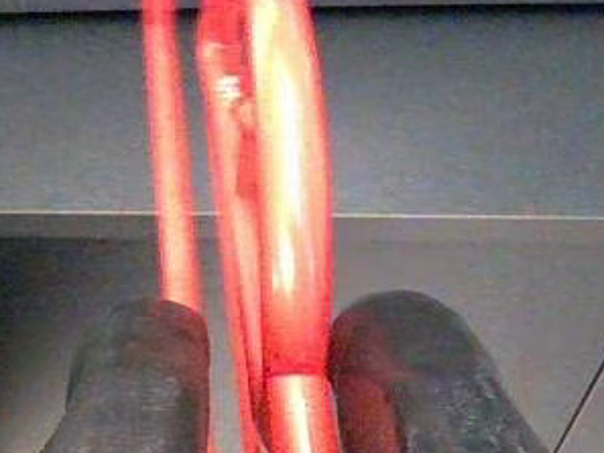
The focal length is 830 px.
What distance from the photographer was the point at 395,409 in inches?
2.85

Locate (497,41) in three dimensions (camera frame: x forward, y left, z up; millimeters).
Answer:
(466, -104, 99)

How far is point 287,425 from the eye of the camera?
0.276 ft

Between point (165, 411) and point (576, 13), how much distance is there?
458mm

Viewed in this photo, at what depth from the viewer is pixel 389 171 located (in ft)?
1.302

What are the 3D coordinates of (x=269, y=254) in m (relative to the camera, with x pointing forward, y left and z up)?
(0.089, 0.004, -0.003)

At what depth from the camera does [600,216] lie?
38.1 centimetres

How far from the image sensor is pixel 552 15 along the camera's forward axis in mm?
479

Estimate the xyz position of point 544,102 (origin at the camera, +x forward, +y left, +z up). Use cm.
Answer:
(43.7, -12.1, 6.2)

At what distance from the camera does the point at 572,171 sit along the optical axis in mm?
404

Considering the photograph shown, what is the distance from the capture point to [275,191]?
0.292 feet

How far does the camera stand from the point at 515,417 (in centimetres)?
7.3

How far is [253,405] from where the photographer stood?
94 mm

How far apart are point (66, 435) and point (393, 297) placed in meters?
0.040
